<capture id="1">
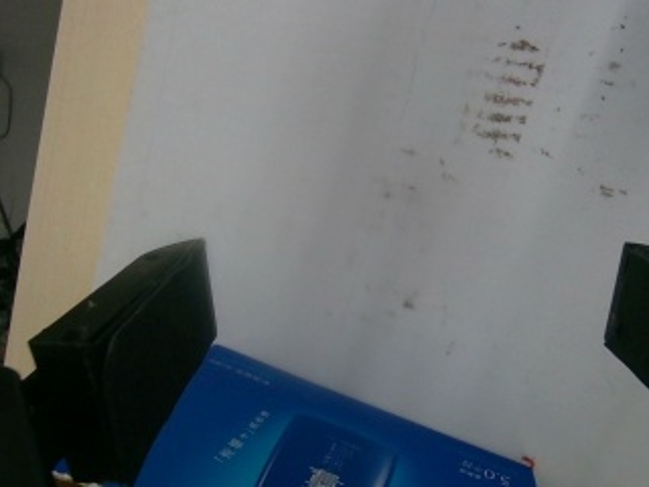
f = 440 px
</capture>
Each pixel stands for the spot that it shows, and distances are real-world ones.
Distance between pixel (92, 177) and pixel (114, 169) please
2.5 cm

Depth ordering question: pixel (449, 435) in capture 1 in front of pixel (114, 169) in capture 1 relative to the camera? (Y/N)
Y

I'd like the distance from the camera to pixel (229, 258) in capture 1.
33.2 cm

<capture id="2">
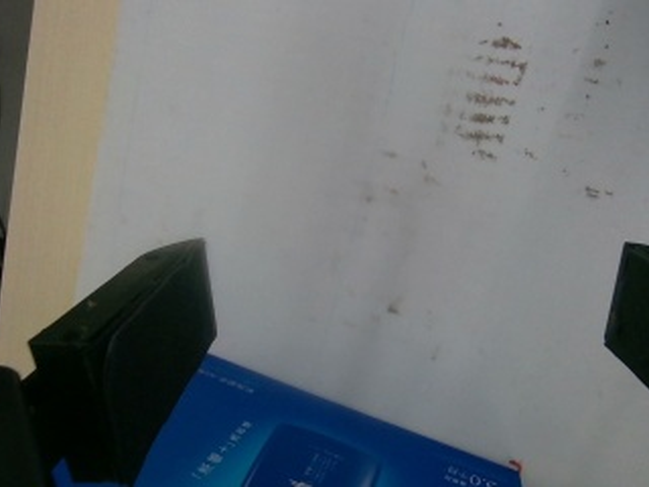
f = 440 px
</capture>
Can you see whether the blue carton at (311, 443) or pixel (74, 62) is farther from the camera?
Pixel (74, 62)

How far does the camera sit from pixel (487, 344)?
27.7 cm

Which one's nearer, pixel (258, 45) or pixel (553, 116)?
Pixel (553, 116)

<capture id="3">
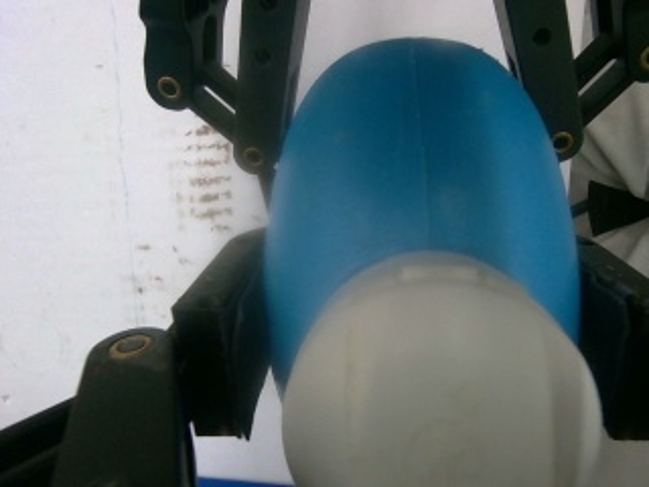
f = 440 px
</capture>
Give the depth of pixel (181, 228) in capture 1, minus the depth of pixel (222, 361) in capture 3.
27.0 cm

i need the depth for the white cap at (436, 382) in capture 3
4.6 cm

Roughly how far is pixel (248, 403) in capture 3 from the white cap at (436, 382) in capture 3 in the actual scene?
4.4 cm

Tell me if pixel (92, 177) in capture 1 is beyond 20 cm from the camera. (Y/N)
Y

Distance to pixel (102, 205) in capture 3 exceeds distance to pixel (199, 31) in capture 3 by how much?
22.7 cm

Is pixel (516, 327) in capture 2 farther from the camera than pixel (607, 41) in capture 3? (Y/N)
Y

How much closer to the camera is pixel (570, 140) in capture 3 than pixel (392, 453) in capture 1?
17.2 cm

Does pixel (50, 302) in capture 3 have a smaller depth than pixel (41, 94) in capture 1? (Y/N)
Y

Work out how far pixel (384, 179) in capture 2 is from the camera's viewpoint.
28.3 cm

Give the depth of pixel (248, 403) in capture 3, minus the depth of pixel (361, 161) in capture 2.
-20.7 cm

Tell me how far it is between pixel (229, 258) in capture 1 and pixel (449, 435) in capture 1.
20.0 cm

